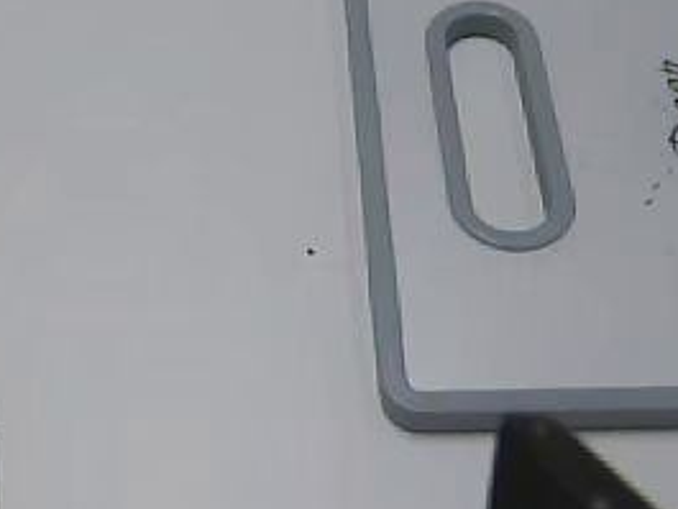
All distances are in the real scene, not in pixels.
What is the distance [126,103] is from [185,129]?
2.5 cm

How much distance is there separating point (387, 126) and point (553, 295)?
3.34 inches

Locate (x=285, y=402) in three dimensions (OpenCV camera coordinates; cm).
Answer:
(-1.6, 4.4, 37.9)

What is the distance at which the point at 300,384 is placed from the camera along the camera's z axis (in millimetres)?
383

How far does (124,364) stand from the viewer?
0.385 meters

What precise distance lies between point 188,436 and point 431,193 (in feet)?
0.382

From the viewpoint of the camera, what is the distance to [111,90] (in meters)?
0.449

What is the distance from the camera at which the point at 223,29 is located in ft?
1.536

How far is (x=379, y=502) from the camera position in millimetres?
363

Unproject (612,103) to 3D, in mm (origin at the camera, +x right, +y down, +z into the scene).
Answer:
(94, -52, 443)

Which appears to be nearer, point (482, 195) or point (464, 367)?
point (464, 367)

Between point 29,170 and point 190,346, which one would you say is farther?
point 29,170

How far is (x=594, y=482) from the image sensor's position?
104 mm

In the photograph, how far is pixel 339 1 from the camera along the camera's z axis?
477 mm

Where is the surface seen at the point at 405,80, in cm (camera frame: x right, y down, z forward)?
(2.4, -6.2, 45.0)

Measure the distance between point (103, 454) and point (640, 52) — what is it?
0.236 metres

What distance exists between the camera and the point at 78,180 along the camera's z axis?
42.6 centimetres

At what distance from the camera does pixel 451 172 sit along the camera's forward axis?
16.75 inches

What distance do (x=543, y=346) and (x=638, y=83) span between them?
4.48 inches

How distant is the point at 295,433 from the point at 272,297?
0.047 m

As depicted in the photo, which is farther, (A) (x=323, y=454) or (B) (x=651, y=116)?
(B) (x=651, y=116)
